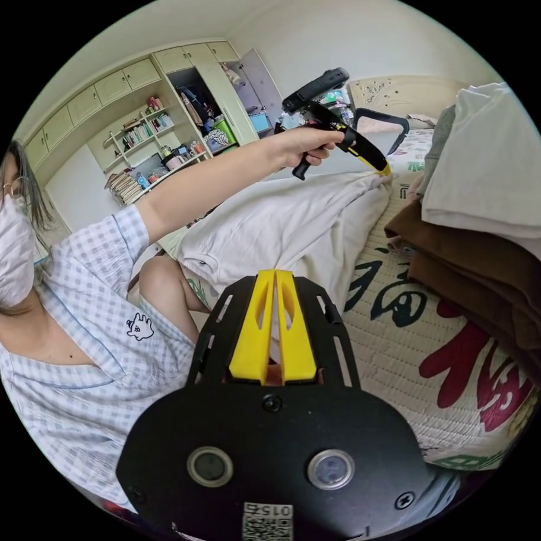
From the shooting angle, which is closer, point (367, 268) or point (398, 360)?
point (398, 360)

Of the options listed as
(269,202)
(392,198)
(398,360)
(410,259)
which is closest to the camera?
(398,360)

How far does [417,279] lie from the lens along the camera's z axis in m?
0.14

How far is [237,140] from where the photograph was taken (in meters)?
2.03

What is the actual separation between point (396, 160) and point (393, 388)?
65.0 cm

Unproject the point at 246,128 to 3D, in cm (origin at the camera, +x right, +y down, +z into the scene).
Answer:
(-37.1, -218.6, 203.0)

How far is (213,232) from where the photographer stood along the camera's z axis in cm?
41.8

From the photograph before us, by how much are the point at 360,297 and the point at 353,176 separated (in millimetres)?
345

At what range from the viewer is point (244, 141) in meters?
2.09

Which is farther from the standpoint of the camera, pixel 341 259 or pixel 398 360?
pixel 341 259

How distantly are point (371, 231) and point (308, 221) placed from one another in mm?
110

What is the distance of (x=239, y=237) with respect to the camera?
0.34m

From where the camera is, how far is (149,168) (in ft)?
5.80

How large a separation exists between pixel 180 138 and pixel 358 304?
3.12 metres

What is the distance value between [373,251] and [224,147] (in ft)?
8.72

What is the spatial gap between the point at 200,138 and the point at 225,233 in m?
2.31

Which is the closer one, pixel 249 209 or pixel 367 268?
pixel 367 268

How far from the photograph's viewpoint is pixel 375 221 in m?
0.25

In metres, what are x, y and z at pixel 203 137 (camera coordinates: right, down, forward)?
(-0.940, -1.869, 1.814)

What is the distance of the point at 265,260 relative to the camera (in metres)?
0.26

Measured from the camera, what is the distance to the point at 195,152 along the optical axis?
1857 mm

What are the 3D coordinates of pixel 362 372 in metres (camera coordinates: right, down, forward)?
(0.099, 0.109, 0.145)

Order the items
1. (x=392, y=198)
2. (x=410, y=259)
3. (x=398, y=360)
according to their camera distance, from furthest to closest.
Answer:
1. (x=392, y=198)
2. (x=410, y=259)
3. (x=398, y=360)
